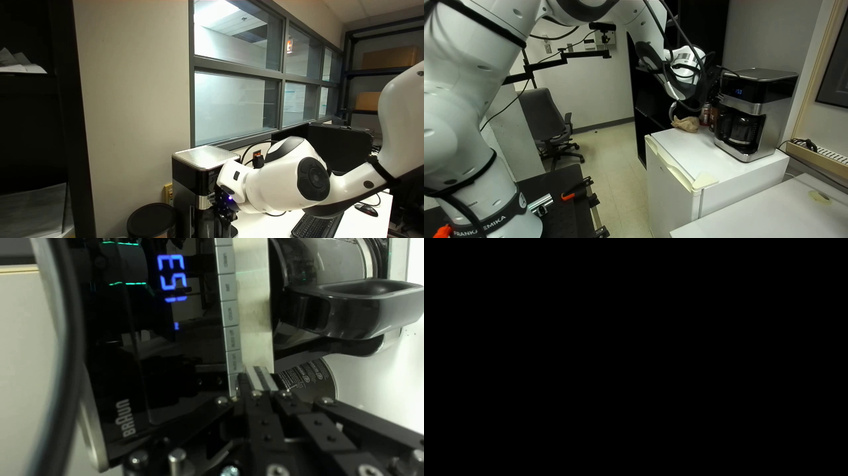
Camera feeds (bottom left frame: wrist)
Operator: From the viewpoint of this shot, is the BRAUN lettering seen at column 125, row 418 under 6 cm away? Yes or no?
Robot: no
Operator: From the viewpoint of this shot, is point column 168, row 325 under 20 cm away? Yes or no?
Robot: yes
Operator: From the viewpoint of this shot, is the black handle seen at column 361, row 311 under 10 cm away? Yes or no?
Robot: no
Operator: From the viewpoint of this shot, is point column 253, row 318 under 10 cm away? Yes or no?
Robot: no
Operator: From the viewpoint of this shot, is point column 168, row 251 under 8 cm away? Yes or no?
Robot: no
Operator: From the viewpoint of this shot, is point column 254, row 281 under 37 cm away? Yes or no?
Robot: yes
